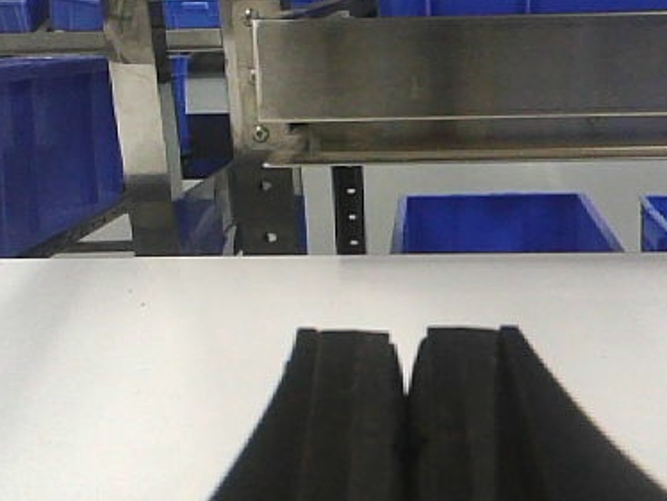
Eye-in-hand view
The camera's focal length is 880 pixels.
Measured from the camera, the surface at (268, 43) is 587mm away.
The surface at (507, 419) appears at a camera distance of 94mm.
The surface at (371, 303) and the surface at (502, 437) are 485mm apart.
